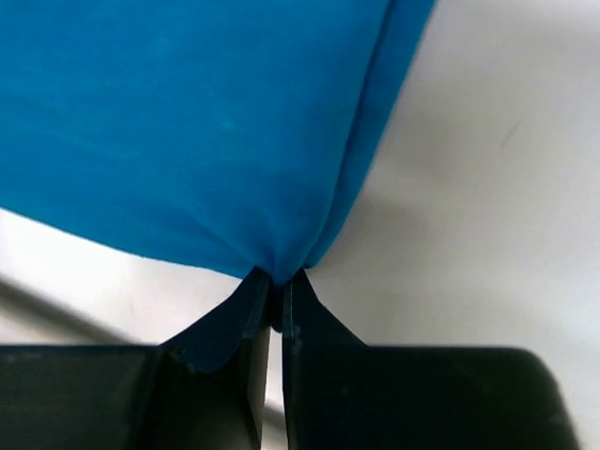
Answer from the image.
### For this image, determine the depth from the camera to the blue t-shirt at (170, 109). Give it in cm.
12.7 centimetres

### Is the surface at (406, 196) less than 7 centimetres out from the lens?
no

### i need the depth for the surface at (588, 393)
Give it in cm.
14.5 centimetres

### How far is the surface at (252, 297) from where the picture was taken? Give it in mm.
111 millimetres

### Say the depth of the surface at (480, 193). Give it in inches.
4.6 inches

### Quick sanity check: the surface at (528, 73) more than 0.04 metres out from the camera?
yes

